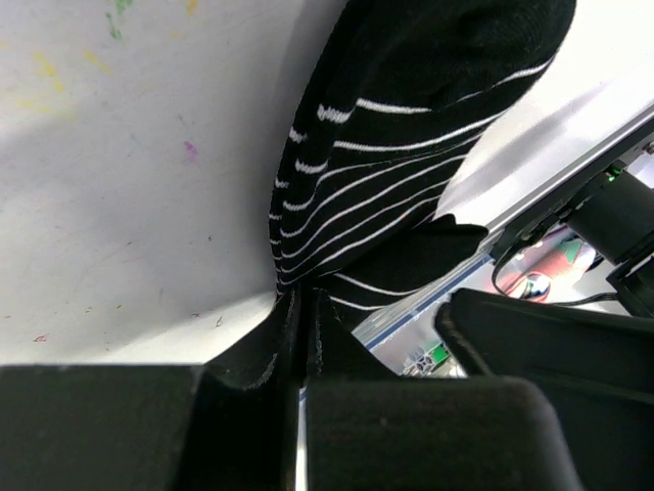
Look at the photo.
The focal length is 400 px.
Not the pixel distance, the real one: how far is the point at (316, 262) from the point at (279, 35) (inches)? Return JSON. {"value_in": 3.1}
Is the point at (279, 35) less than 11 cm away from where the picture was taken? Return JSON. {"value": true}
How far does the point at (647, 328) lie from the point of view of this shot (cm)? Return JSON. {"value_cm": 13.2}
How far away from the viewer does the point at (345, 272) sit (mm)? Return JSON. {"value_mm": 152}
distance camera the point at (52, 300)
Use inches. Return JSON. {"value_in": 3.3}
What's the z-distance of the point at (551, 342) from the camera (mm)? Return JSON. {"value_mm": 138}
